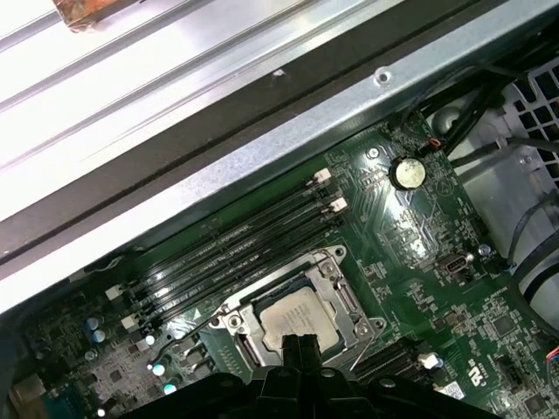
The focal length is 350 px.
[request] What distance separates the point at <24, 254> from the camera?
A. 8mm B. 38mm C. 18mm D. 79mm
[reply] D
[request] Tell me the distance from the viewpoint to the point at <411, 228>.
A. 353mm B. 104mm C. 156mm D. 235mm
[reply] D
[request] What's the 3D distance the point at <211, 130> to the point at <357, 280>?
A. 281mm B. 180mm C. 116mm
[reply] B
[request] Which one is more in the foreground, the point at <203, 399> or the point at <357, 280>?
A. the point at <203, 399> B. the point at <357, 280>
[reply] A
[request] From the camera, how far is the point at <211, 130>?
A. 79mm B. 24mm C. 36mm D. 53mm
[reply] A
